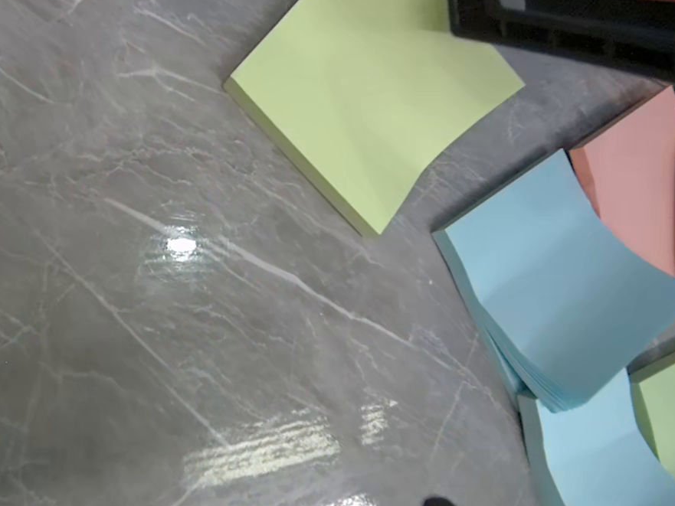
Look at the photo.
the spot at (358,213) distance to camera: 0.199 metres.
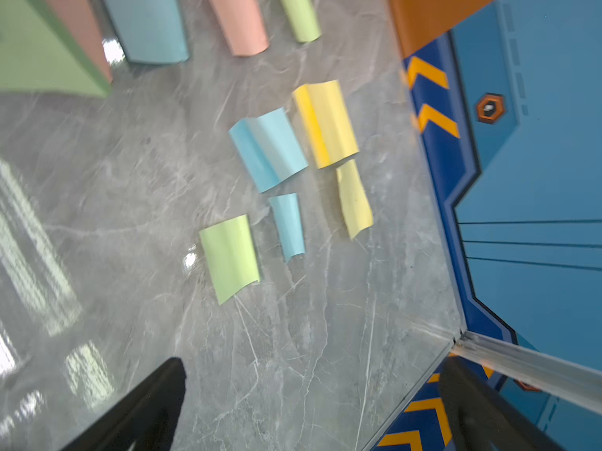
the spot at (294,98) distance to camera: 0.358 metres.
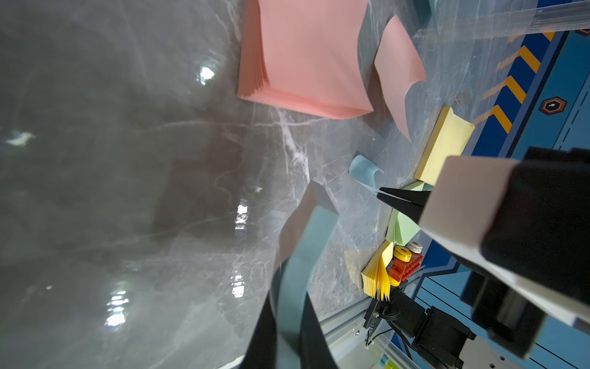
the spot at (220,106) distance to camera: 0.096 metres.
